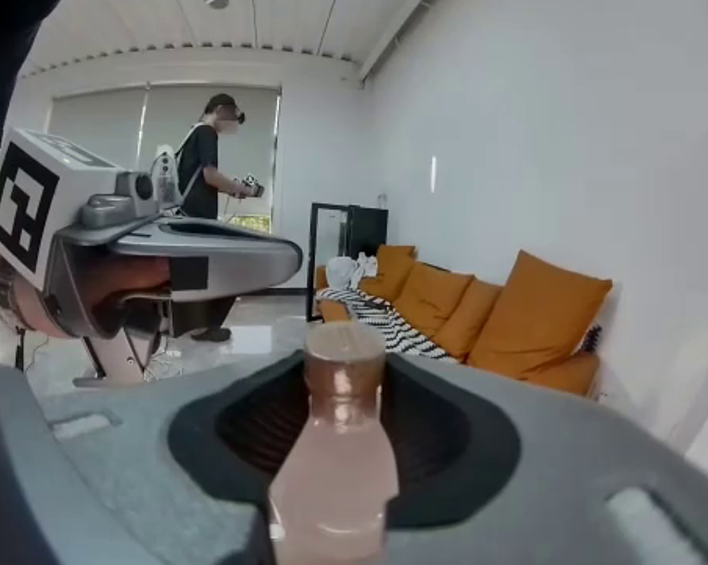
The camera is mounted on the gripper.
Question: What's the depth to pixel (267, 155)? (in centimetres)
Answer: 253 centimetres

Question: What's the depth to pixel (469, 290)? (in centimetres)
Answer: 112 centimetres

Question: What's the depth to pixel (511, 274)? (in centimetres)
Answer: 96 centimetres

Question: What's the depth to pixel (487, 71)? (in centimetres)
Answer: 89 centimetres

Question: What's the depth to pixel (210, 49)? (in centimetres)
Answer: 165 centimetres

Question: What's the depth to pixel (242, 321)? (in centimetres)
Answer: 220 centimetres

